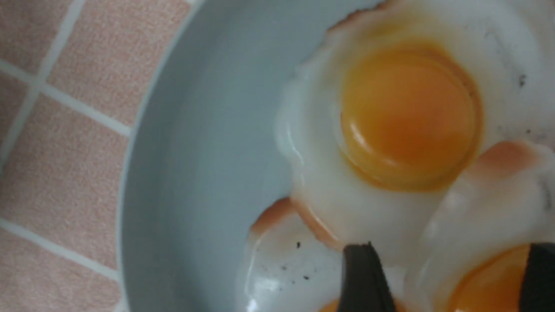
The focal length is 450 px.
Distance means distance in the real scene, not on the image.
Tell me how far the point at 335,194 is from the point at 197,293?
5.3 cm

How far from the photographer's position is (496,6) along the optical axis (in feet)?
0.43

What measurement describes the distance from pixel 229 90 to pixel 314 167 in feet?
0.11

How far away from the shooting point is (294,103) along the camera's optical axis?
0.427 feet

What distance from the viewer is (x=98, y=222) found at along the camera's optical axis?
5.28 inches

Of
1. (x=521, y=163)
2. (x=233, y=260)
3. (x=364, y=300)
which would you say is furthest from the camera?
(x=233, y=260)

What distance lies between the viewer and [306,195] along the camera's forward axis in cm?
12.9

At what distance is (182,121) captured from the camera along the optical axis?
125mm

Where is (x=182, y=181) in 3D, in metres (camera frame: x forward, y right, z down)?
(0.129, -0.027, 0.007)

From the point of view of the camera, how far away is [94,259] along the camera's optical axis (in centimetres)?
13.6

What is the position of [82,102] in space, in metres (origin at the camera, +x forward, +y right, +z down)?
(0.128, -0.055, -0.015)

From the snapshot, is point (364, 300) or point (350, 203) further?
point (350, 203)

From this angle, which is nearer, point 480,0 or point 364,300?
point 364,300

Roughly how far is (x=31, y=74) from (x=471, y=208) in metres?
0.12

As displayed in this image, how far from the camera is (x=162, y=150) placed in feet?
0.41

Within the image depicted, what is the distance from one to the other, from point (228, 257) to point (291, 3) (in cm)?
7.6

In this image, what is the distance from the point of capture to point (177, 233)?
13.2 cm

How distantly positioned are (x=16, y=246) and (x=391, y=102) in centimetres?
11.6

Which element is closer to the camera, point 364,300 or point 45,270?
point 364,300

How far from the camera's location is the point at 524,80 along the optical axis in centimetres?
13.2

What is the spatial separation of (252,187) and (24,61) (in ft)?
0.23

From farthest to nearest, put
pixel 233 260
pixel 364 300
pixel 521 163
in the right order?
pixel 233 260 > pixel 521 163 > pixel 364 300

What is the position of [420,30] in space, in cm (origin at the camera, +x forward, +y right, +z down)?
(12.8, 4.0, -3.5)
